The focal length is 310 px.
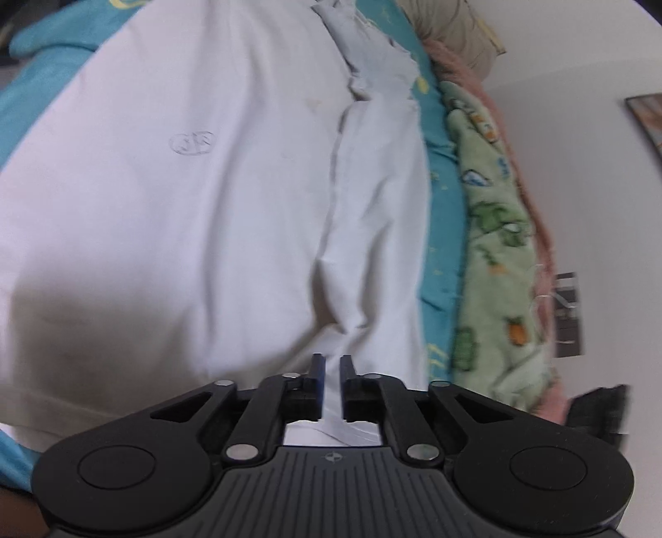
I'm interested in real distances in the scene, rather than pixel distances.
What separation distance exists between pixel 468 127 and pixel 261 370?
77.2 centimetres

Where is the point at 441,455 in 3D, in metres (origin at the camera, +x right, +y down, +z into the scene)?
(0.024, 0.037, 0.058)

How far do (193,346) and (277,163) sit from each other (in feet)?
0.42

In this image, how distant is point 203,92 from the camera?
0.491ft

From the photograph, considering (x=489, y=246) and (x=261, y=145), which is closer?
(x=261, y=145)

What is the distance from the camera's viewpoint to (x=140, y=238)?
12.2 cm

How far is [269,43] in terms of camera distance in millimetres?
205

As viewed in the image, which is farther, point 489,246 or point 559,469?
point 489,246

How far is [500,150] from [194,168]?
83.3 centimetres

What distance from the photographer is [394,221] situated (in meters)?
0.28

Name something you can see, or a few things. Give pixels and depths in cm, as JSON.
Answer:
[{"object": "white polo shirt", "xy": [199, 199], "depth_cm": 14.5}, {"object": "pink cover", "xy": [543, 234], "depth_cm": 67.4}, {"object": "teal bedsheet", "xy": [443, 199], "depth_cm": 55.6}]

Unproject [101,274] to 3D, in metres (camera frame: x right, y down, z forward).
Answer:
(-0.103, -0.007, 0.107)

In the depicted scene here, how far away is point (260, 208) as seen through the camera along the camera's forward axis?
0.574ft

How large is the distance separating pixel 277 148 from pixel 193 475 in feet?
0.65

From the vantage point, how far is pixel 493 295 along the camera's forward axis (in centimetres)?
50.7

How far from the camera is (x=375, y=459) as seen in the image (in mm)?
58

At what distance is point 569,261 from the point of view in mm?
763

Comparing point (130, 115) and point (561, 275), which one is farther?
point (561, 275)
